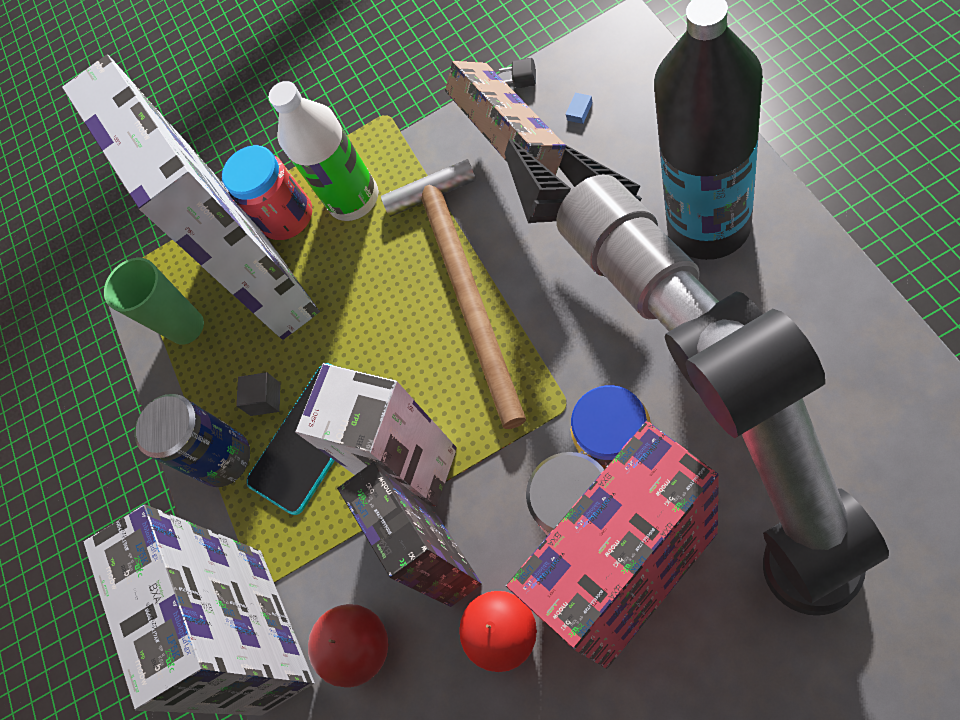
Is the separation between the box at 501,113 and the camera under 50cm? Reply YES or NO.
NO
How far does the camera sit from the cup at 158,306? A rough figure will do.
96cm or so.
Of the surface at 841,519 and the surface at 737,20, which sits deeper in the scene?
That's the surface at 737,20.
